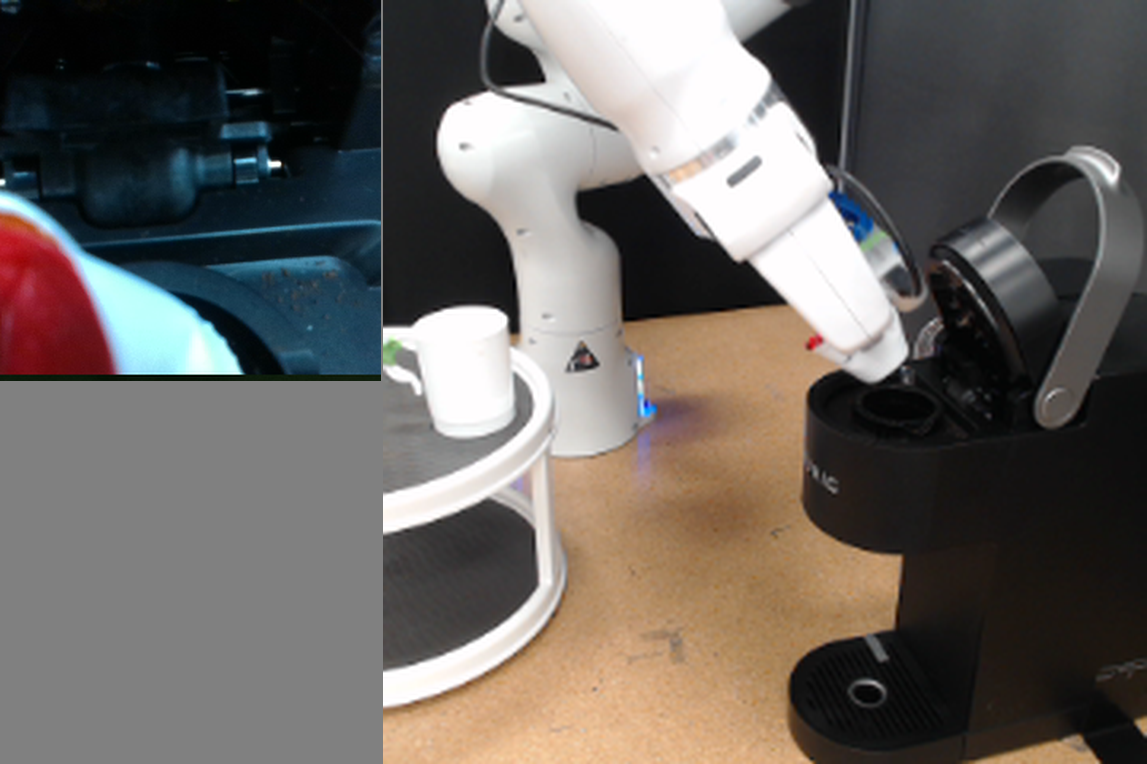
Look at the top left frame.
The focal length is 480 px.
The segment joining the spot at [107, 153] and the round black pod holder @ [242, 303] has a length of 3.7 centimetres.
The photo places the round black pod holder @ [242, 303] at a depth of 8.2 centimetres.
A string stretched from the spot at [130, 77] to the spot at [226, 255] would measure 4.0 centimetres.
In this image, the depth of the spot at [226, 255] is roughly 9.4 centimetres.
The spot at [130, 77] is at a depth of 7.2 centimetres.
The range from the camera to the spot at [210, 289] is 8.4 centimetres.
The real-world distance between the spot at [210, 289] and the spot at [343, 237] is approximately 2.9 centimetres.
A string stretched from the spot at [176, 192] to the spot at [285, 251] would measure 2.4 centimetres.
